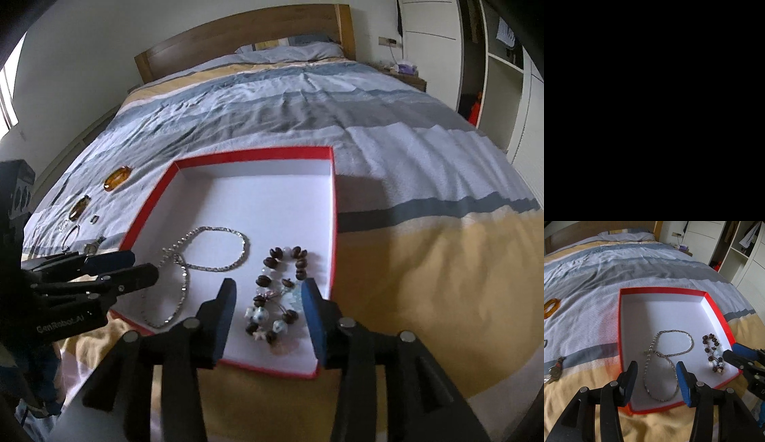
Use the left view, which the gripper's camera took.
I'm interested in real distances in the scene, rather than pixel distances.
The point at 292,86 and the point at 106,264 sit about 654 mm from each other.
Seen from the camera, the point at 252,118 lies at a depth of 385 mm.
For the point at 292,86 versus the point at 255,285, closer to the camera is the point at 255,285.
Between the point at 133,254 and the point at 368,277, the one lying at greater depth is the point at 133,254.
